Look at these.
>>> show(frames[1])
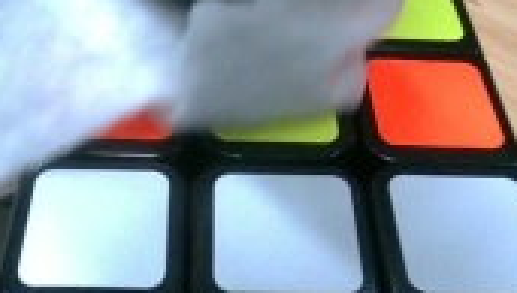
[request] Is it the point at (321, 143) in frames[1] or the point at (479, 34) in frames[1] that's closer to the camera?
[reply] the point at (321, 143) in frames[1]
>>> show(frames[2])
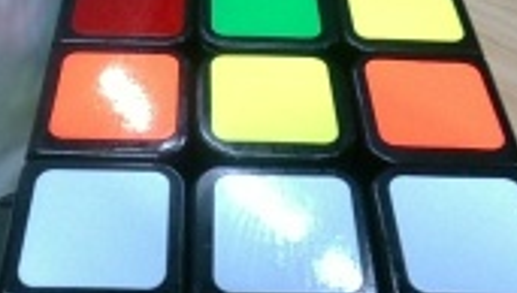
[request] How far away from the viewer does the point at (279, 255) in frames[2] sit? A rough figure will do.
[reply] 3 in
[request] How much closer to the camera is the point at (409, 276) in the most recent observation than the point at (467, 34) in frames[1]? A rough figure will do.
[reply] 1 in
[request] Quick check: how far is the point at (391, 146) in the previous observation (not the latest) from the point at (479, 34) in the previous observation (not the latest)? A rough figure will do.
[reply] 8 in
